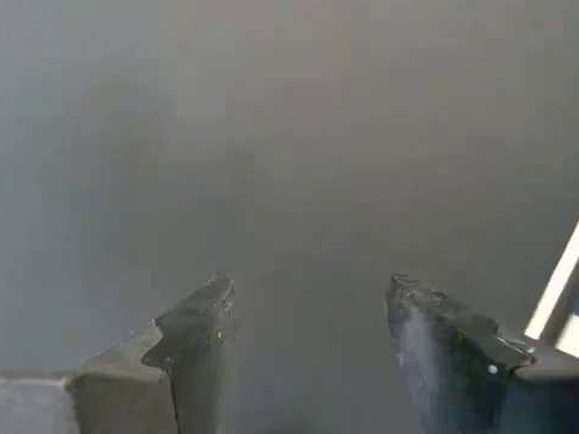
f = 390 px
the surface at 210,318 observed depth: 7.6 cm
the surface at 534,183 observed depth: 22.7 cm
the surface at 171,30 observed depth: 14.6 cm
